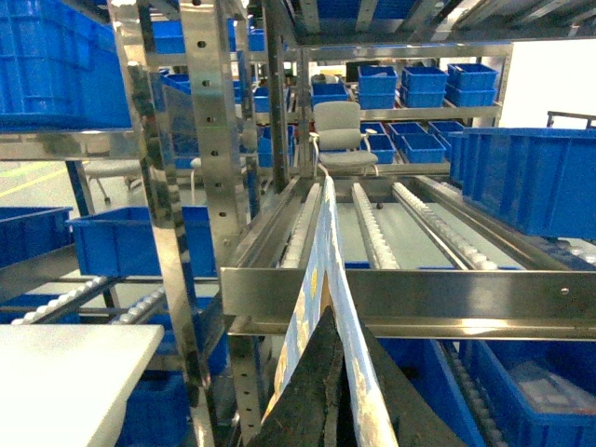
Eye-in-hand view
Say whether the surface at (446, 253) sits closer to the lens than the conveyor seen at (368, 219) does. Format: JSON
=> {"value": true}
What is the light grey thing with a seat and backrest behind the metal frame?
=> It is a chair.
What's the straight distance from the conveyor seen at (368, 219) over to the surface at (446, 253)? I need it in centimeters. Format: JSON
=> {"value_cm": 20.9}
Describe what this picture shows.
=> A gripper with pale fingertips points toward a metal frame with roller tracks, surrounded by blue plastic bins and a chair in the background.
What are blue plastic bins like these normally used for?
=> They are used for storing and moving items.
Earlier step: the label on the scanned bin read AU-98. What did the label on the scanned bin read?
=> AU-98
